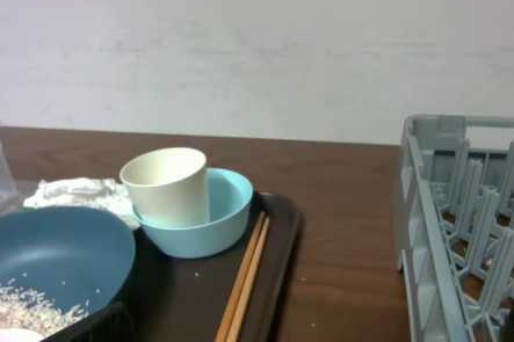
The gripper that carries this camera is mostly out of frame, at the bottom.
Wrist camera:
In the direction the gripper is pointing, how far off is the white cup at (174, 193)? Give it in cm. About 22.6 cm.
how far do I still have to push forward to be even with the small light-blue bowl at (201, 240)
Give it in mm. I'd say 231 mm.
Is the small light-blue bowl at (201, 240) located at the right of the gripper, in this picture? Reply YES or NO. NO
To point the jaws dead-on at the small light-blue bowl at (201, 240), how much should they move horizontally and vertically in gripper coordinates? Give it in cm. The sideways and vertical offset from the gripper's axis to the small light-blue bowl at (201, 240) is 10.6 cm left and 11.3 cm down.
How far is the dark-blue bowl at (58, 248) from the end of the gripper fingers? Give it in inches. Around 13.8 in to the dark-blue bowl at (58, 248).
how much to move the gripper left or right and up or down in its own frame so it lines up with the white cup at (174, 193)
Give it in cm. To center the white cup at (174, 193) on the tool axis, the gripper moves 12.1 cm left and 6.2 cm down.
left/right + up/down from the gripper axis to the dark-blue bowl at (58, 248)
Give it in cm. The alignment correction needed for the dark-blue bowl at (58, 248) in the gripper's frame is 24.0 cm left and 11.9 cm down.
